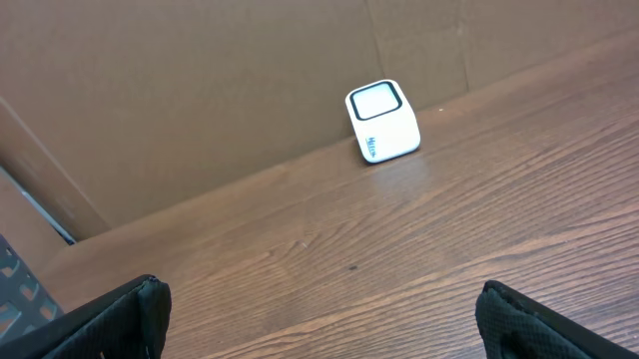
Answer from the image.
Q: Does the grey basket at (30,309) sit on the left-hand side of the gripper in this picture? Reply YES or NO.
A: YES
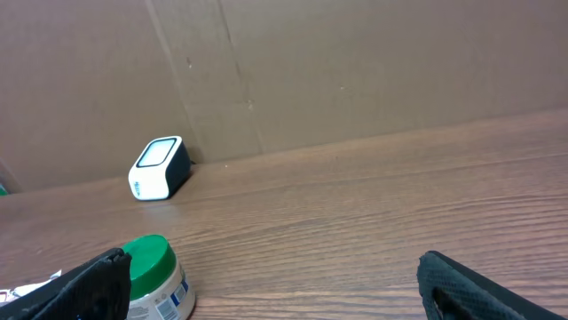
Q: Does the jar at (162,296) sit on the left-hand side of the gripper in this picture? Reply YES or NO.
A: YES
